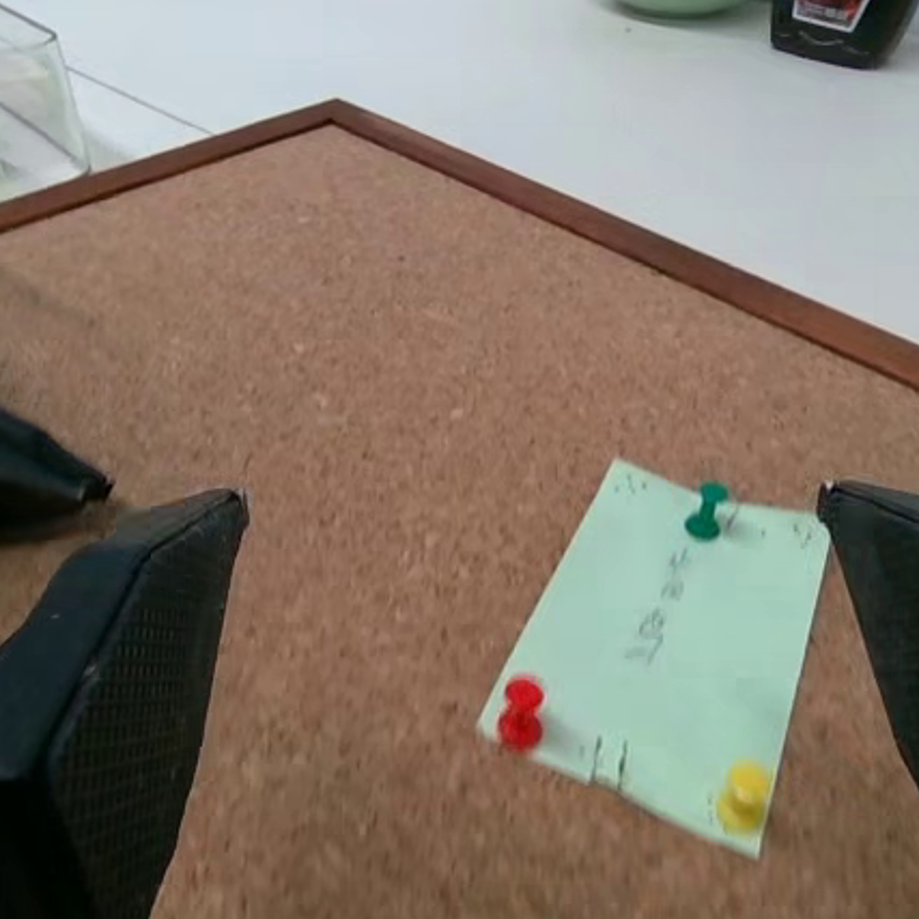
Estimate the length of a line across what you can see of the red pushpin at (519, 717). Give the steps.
True size: about 1.3 cm
Edge pixels: (518, 750), (522, 677)
Size in the image = sqrt((522 - 518)^2 + (750 - 677)^2) = 73 px
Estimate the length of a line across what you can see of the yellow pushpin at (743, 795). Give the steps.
True size: about 1.2 cm
Edge pixels: (735, 831), (752, 762)
Size in the image = sqrt((752 - 735)^2 + (831 - 762)^2) = 71 px
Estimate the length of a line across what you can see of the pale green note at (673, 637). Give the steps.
True size: about 5.0 cm
Edge pixels: (550, 582), (793, 692)
Size in the image = sqrt((793 - 550)^2 + (692 - 582)^2) = 267 px
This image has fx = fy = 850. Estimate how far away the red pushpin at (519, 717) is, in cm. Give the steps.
Depth = focal length * true size / size in the image = 850 * 1.3 / 73 = 15.1 cm
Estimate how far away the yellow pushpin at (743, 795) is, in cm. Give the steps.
Depth = focal length * true size / size in the image = 850 * 1.2 / 71 = 14.4 cm
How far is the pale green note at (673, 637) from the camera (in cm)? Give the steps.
Depth = focal length * true size / size in the image = 850 * 5.0 / 267 = 15.9 cm
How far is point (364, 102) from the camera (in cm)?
41.6
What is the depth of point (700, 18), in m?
0.533
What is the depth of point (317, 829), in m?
0.138
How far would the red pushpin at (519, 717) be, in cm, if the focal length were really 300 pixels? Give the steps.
Depth = focal length * true size / size in the image = 300 * 1.3 / 73 = 5.3 cm
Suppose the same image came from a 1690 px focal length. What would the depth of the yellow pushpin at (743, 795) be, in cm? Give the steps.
Depth = focal length * true size / size in the image = 1690 * 1.2 / 71 = 28.6 cm
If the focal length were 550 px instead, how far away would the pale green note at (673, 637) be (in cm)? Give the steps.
Depth = focal length * true size / size in the image = 550 * 5.0 / 267 = 10.3 cm
